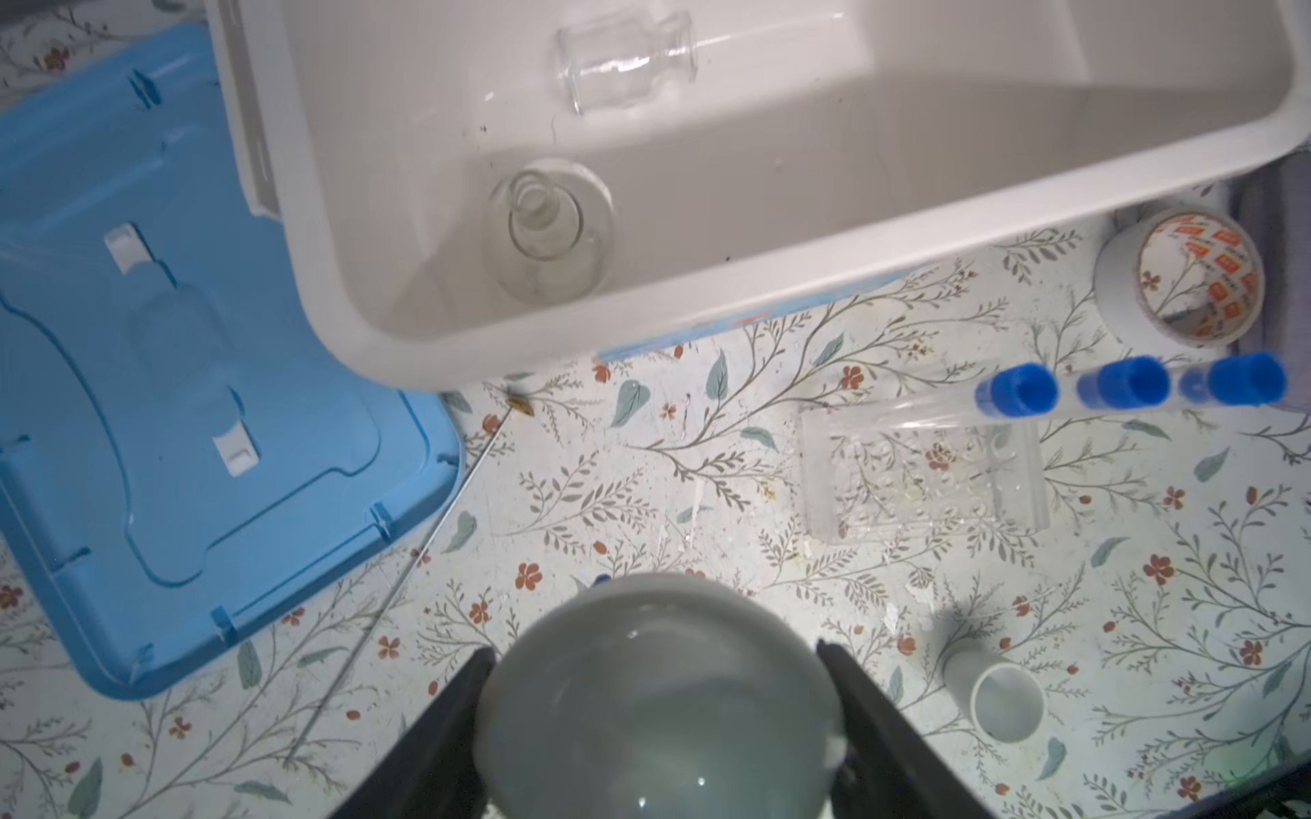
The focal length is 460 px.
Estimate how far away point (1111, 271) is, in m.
0.31
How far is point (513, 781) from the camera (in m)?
0.07
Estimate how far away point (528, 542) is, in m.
0.29
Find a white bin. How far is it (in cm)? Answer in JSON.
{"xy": [876, 134], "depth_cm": 31.9}
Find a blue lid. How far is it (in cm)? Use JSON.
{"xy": [1017, 394], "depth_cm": 14.5}
